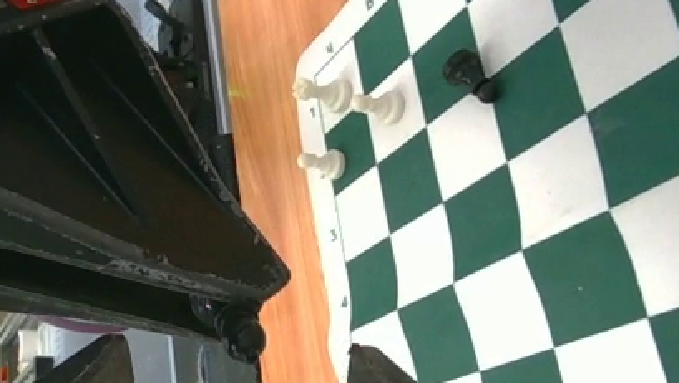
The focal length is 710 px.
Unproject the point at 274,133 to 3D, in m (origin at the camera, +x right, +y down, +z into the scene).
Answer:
(-0.041, -0.035, 0.445)

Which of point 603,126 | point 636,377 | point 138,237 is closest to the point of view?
point 138,237

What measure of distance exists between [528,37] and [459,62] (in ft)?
0.09

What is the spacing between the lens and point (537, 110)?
27.7 cm

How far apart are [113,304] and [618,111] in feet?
0.58

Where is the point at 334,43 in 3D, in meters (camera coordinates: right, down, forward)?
(-0.004, -0.078, 0.396)

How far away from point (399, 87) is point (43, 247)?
230 millimetres

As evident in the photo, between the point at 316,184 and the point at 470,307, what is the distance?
0.14 meters

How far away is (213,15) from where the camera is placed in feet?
1.79

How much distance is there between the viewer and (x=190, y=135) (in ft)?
0.56

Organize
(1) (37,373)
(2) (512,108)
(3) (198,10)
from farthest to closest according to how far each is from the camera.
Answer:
(1) (37,373)
(3) (198,10)
(2) (512,108)

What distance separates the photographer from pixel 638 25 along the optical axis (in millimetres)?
248

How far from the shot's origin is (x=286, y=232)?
0.42 metres

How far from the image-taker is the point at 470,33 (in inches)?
12.26

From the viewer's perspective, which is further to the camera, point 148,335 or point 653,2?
point 148,335

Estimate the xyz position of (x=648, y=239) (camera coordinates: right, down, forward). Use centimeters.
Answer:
(9.6, 1.6, 23.3)

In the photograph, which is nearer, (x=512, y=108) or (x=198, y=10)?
(x=512, y=108)

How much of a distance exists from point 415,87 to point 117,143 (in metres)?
0.20

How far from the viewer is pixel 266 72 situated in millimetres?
463

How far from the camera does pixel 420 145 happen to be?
329 mm

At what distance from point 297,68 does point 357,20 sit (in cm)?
5.9

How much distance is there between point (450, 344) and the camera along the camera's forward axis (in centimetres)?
29.7
